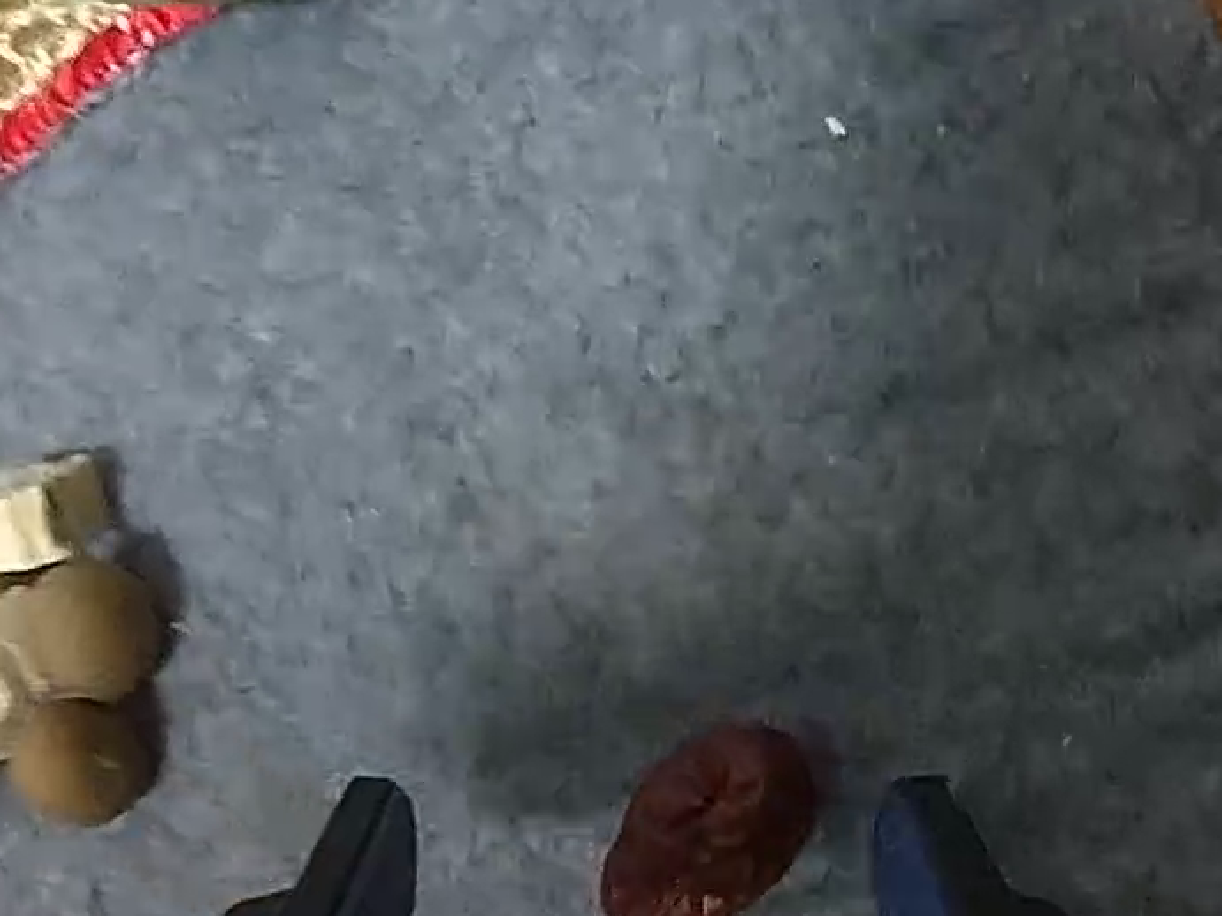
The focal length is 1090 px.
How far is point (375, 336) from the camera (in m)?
0.155
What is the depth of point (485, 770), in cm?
14.3
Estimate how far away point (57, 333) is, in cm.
18.3
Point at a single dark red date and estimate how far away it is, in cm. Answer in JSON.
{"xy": [710, 837], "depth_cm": 11.7}
